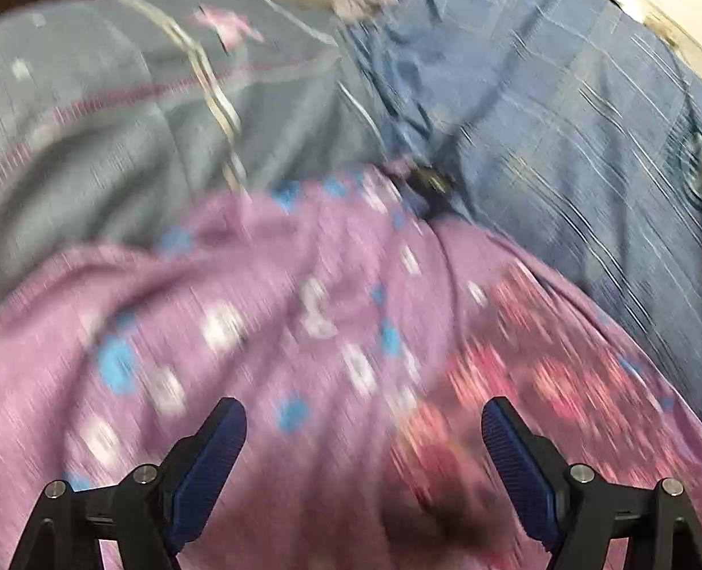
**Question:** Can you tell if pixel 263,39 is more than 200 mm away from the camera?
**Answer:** Yes

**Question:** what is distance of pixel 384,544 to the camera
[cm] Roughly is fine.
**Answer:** 13 cm

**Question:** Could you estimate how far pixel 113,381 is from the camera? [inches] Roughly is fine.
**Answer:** 5 in

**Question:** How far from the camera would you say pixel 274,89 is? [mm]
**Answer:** 261 mm

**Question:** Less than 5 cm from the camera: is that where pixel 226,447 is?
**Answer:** No

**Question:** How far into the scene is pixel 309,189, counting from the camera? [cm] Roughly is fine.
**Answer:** 26 cm

